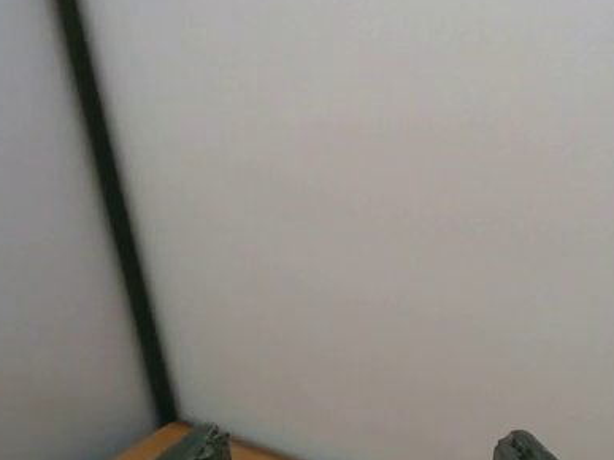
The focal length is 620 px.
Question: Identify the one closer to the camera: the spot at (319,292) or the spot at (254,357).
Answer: spot at (319,292)

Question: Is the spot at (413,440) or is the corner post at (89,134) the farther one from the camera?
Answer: corner post at (89,134)

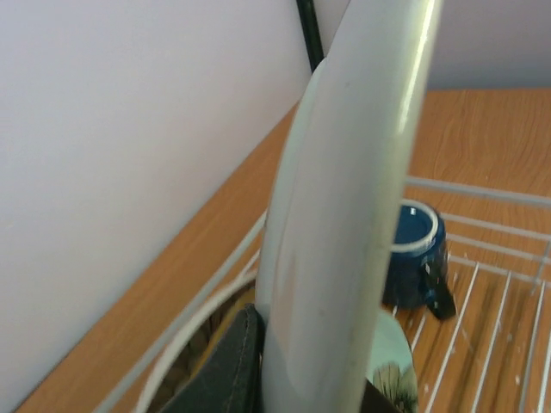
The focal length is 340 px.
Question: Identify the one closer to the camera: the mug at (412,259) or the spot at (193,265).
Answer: mug at (412,259)

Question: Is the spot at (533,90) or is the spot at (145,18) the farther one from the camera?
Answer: spot at (533,90)

